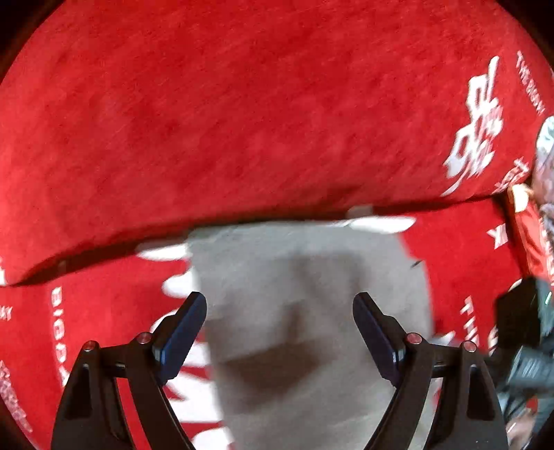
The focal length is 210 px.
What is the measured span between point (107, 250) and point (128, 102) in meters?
0.245

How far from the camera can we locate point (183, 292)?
0.237m

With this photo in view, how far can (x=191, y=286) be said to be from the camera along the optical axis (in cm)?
23.9

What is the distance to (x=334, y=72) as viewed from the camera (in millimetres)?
103

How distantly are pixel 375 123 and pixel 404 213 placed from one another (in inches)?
9.11

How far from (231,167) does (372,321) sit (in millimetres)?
137

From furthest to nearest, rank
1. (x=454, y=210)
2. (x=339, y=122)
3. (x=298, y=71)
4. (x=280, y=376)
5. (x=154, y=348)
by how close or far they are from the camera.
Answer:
(x=454, y=210) → (x=280, y=376) → (x=339, y=122) → (x=298, y=71) → (x=154, y=348)

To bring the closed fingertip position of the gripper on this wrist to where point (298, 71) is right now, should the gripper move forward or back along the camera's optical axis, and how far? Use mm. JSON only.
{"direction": "back", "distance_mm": 31}

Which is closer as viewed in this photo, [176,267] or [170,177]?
[170,177]

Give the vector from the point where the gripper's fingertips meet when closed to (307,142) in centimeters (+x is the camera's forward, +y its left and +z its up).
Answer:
(1.6, -2.2, 10.1)

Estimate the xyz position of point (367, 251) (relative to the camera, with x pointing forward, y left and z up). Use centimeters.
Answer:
(27.7, -12.1, -2.5)

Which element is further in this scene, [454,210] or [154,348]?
[454,210]

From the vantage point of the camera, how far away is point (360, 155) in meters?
0.166

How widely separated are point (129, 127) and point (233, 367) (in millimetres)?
231

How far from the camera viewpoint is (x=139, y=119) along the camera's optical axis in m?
0.097

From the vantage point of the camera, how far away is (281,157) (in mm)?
154

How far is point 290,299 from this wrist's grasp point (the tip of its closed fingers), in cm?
11.5

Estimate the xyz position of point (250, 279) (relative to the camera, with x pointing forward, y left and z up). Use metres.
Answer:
(0.245, 0.033, -0.053)

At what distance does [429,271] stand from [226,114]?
0.345m

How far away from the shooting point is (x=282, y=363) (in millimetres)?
199

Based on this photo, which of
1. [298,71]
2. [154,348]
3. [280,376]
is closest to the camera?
[154,348]

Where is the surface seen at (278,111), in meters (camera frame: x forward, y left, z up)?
(0.121, 0.000, 0.077)

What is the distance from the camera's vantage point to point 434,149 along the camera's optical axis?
172 mm

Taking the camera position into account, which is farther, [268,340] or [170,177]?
[268,340]

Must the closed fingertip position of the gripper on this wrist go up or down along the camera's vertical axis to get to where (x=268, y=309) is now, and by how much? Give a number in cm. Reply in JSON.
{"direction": "down", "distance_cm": 4.9}

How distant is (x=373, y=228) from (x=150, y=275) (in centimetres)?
32.0

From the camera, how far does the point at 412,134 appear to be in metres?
0.154
